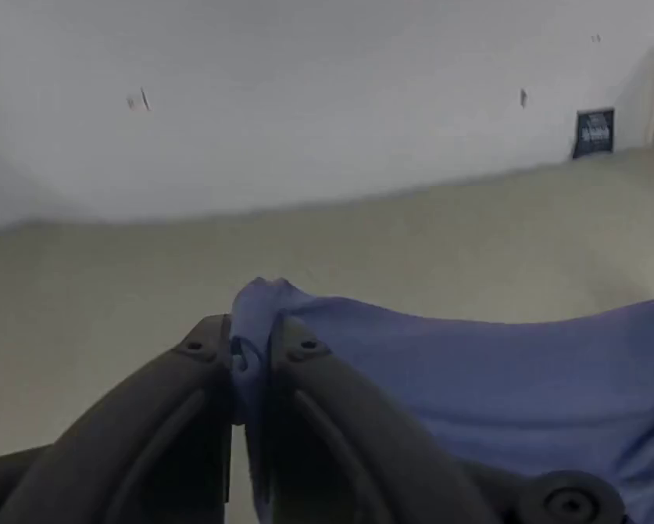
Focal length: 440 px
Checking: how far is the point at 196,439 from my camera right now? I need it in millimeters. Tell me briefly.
The range from the camera to the point at 196,439 is 87 millimeters.
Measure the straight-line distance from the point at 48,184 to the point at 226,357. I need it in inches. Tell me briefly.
The straight-line distance between the point at 48,184 and the point at 226,357 is 42.2 inches.
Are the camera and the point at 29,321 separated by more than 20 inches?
Yes
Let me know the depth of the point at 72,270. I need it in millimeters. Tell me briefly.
The range from the camera to the point at 72,270 is 786 millimeters.
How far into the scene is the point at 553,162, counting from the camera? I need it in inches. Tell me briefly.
Along the camera's viewing axis, the point at 553,162 is 48.0 inches out.
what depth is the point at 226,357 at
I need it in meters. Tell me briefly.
The range from the camera to the point at 226,357 is 0.101 meters.
